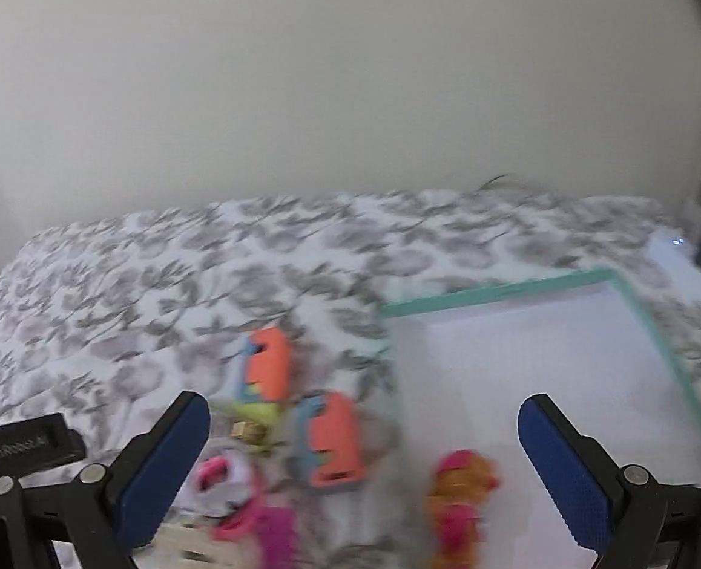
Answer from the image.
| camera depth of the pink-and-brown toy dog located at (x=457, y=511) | 16.6 centimetres. |
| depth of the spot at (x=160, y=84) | 47.5 centimetres. |
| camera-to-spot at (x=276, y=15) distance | 39.5 centimetres. |
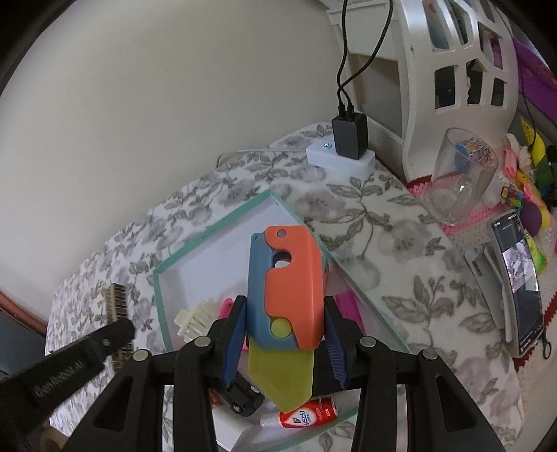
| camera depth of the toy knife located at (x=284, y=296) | 10.7 centimetres. |
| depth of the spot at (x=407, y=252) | 22.7 centimetres. |
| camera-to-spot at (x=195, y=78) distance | 32.0 centimetres. |
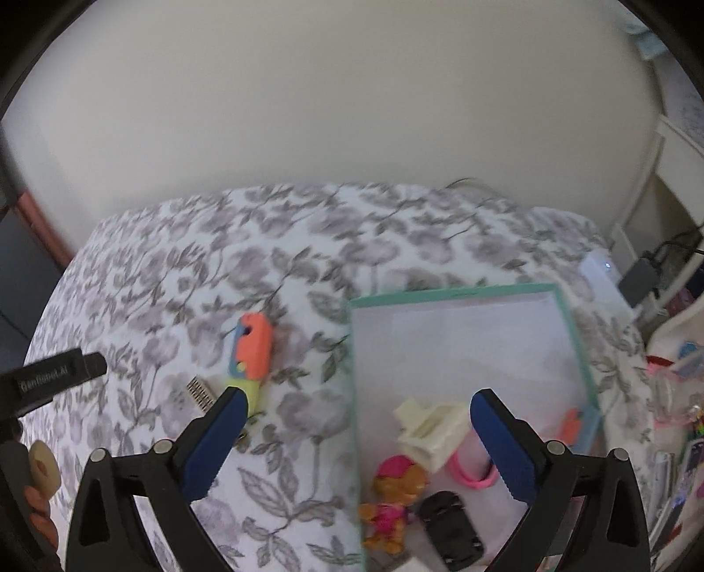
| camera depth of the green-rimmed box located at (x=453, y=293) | 25.3 centimetres. |
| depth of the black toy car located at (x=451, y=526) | 14.3 centimetres. |
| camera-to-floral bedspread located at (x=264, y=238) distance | 35.3 centimetres. |
